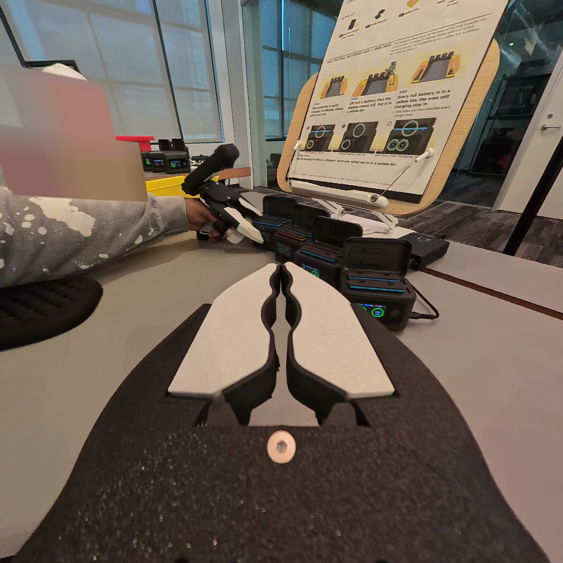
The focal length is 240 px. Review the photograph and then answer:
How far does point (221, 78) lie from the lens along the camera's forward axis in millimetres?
3756

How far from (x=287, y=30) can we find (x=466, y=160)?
3827 millimetres

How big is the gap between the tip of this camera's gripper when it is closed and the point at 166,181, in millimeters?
606

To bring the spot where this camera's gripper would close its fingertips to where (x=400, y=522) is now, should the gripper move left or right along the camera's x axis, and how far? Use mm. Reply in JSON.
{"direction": "right", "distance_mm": 20}

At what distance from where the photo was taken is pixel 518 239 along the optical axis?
1.173 meters

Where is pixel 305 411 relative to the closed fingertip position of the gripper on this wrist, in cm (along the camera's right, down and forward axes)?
(1.9, 11.5, 5.0)

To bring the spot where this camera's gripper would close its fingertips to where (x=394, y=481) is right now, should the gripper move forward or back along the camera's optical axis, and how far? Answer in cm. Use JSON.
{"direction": "back", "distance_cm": 9.9}

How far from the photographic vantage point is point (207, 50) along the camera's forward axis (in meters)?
3.557

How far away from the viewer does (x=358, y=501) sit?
42 millimetres

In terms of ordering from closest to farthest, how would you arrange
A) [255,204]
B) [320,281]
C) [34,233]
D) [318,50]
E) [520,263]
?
[320,281] → [34,233] → [520,263] → [255,204] → [318,50]

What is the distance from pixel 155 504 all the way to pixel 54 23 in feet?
14.776

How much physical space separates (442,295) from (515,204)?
3782mm

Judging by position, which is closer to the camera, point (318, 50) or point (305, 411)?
point (305, 411)

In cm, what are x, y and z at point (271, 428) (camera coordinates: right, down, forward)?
(-0.2, 3.3, 5.2)

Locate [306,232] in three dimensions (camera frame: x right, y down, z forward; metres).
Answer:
(0.042, -0.081, 0.395)

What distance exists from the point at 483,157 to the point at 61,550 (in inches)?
193.45

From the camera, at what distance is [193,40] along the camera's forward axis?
3.401 m

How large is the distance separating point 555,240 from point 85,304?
3336mm

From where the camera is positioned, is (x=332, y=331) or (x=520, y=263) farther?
(x=520, y=263)

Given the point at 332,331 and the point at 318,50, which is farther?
the point at 318,50

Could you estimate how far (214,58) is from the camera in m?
3.587

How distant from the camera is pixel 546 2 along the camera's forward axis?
113.30 inches

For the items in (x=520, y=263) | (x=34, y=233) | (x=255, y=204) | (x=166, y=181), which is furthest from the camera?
(x=255, y=204)

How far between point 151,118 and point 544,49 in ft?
17.230

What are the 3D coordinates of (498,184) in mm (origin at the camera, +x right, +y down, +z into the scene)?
(3243, -1460, 3538)

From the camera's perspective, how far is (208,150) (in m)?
4.031

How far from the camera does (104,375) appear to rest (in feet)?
0.744
